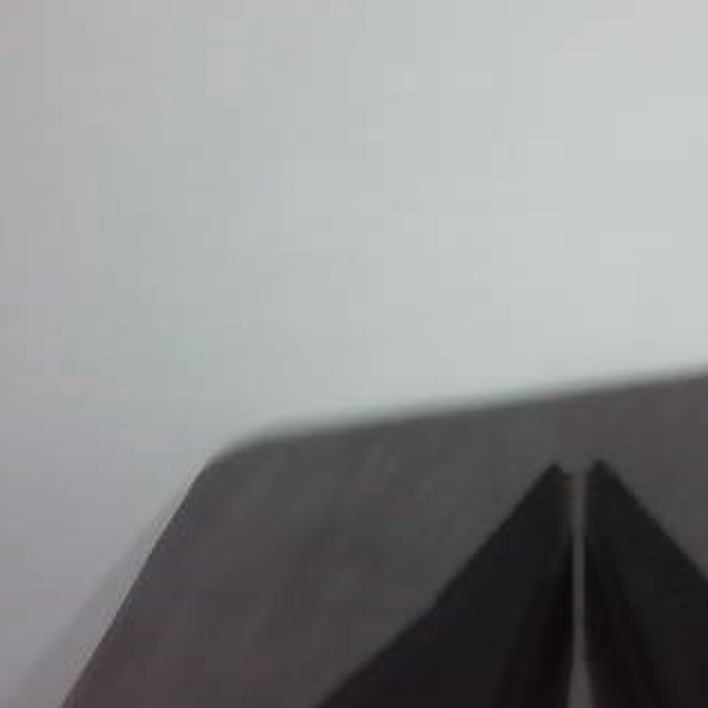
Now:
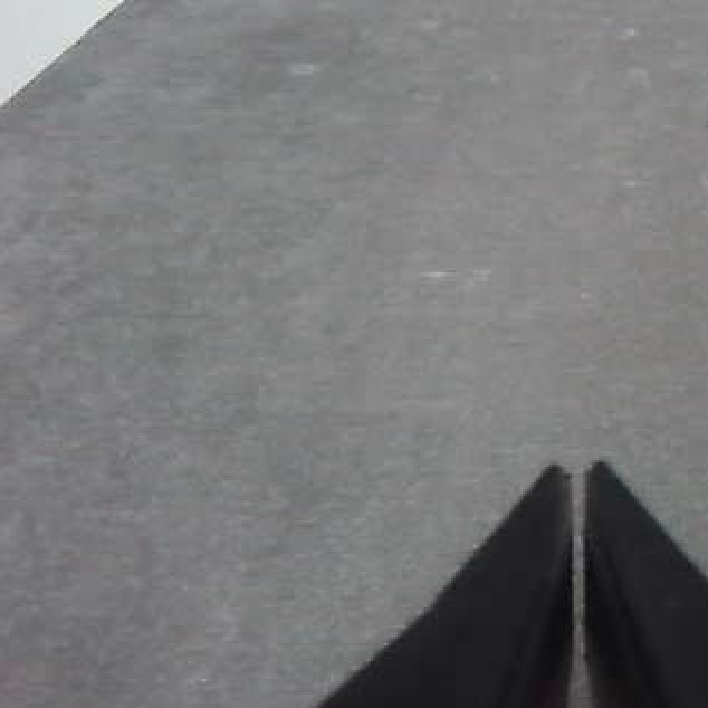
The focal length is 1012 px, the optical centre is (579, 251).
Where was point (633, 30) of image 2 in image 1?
hidden
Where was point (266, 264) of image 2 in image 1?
out of view
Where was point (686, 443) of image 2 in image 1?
out of view
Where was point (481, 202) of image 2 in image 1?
out of view
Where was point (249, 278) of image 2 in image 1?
out of view
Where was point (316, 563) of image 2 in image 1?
out of view
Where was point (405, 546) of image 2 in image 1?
out of view
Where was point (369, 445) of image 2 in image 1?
out of view
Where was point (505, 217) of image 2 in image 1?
out of view
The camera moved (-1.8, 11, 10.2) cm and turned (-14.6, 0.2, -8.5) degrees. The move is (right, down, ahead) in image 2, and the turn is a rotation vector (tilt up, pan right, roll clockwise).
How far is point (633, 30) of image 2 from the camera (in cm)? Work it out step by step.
Match in image 1: hidden, so can't triangulate
Depth by eye ≈ 57.2 cm
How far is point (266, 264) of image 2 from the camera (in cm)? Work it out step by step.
Match in image 1: out of view, so can't triangulate
Depth by eye ≈ 37.0 cm
